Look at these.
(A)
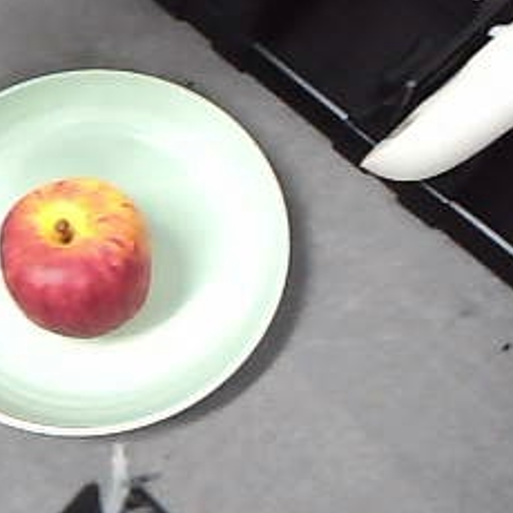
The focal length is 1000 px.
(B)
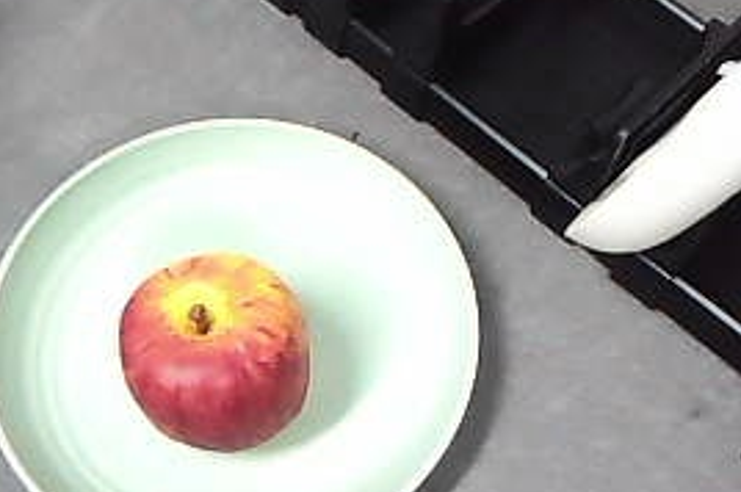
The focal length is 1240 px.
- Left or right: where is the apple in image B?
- left
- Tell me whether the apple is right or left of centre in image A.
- left
